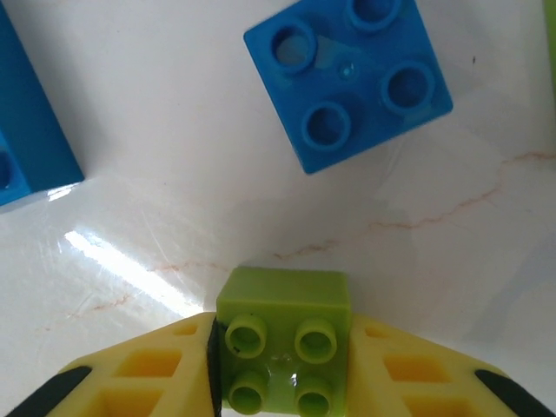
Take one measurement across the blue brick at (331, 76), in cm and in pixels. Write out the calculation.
True size ≈ 3.1 cm
Edges: (273, 102), (426, 34)
Size in the image = √((426 - 273)² + (102 - 34)²) = 167 px
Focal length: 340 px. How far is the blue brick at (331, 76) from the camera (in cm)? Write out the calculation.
Depth = focal length · true size / size in the image = 340 · 3.1 / 167 = 6.3 cm
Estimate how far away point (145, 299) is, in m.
0.105
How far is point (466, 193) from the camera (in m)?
0.085
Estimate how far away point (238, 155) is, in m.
0.090
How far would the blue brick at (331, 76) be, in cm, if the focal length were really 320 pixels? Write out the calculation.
Depth = focal length · true size / size in the image = 320 · 3.1 / 167 = 5.9 cm
